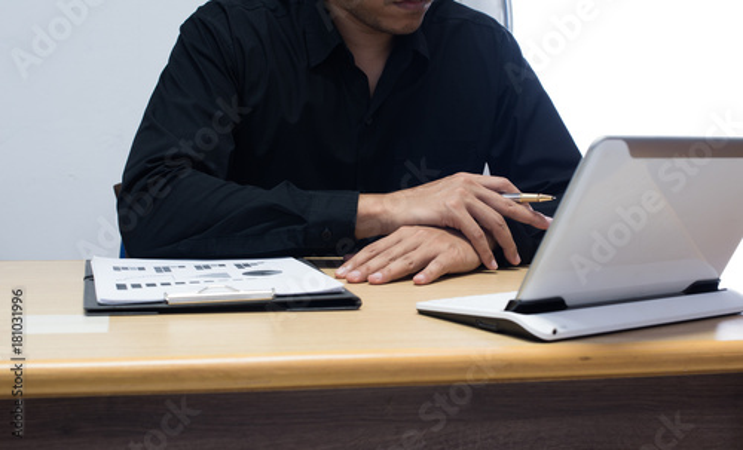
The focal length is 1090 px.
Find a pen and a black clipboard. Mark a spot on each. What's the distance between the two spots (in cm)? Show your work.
Pen: pixel (529, 198), depth ≈ 108.6 cm
Black clipboard: pixel (217, 305), depth ≈ 87.7 cm
Gap in the image plane ≈ 29.5 cm
Depth gap = 108.6 - 87.7 = 20.9 cm
Straight-line distance = √(gap in the image plane² + depth gap²) = √(29.5² + 20.9²) = 36.2 cm
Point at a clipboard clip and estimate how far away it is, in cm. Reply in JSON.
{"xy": [219, 296], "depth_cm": 87.3}
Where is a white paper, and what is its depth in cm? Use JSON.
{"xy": [204, 278], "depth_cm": 94.6}
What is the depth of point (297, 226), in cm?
111.0
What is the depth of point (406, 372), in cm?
76.0
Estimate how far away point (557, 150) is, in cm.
138.0
